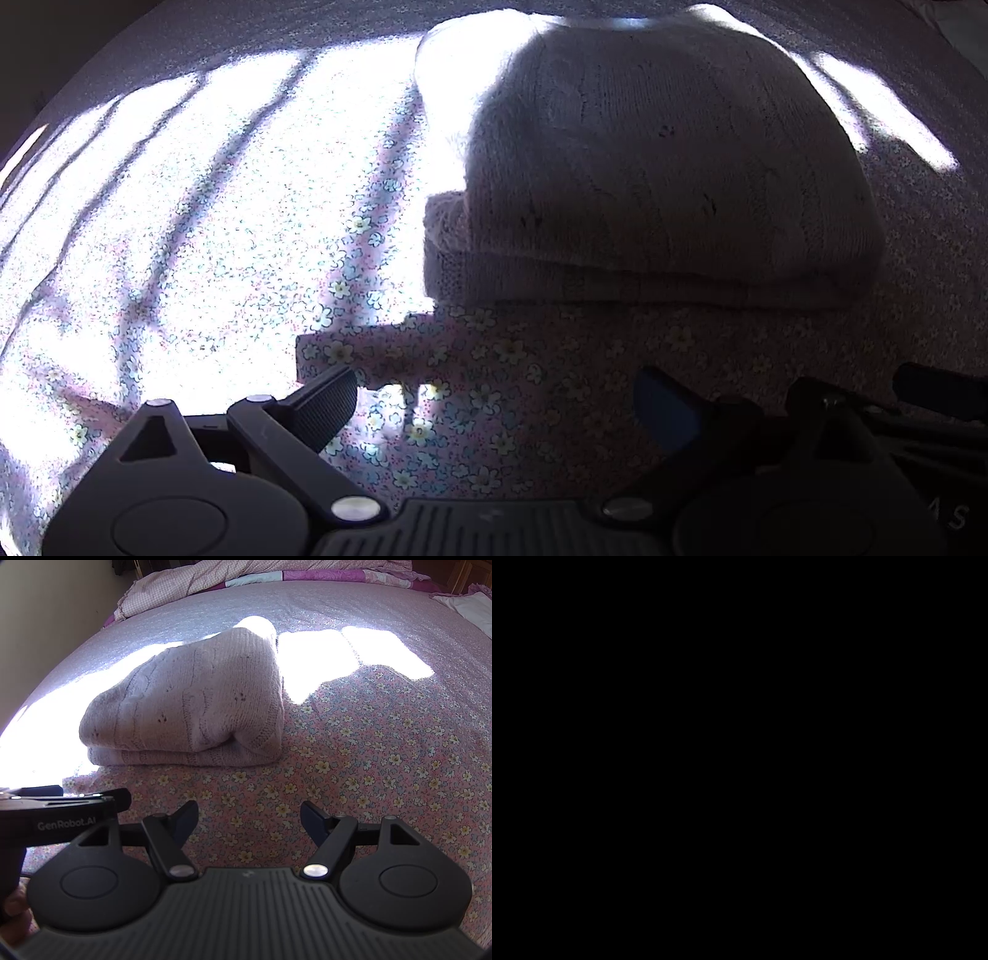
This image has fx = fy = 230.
- What distance is the spot at pixel (326,722) from the camera at (m)? No need to be exact. Tell me briefly.
- It's 0.21 meters away.
- Is the sweater at (191,704) nearer to the point the photo was taken from than the bunched pink checked quilt at (225,571)? Answer yes or no.
- yes
- distance from camera to the spot at pixel (103,614) (m)? No need to be exact. Tell me briefly.
- The camera is 1.94 meters from the spot at pixel (103,614).
- How long would a straight line from the bunched pink checked quilt at (225,571) to the spot at pixel (333,853) be (m)? No need to be exact. Tell me briefly.
- 1.17 meters
- Which is closest to the camera between the spot at pixel (381,705) and the spot at pixel (292,836)? Tell me briefly.
- The spot at pixel (292,836) is closer to the camera.
- camera to the spot at pixel (183,726) distance pls
(in m) No need to be exact. Tell me briefly.
- That's 0.16 meters.
- What's the range from the camera to the spot at pixel (120,853) (m)? No need to be exact. Tell me briefly.
- The camera is 0.06 meters from the spot at pixel (120,853).
